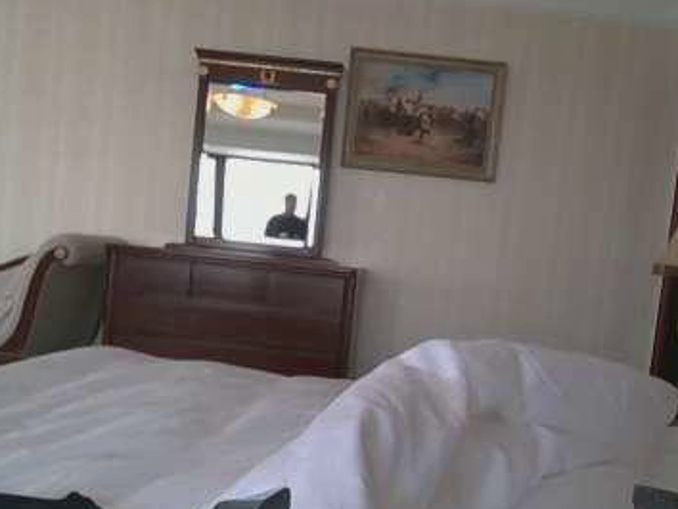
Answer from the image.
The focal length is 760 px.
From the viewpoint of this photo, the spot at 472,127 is 3.86 m away.
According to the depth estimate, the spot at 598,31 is 3.80 m from the camera.
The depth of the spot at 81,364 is 1.80 m.
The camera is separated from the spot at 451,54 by 3.88 m.
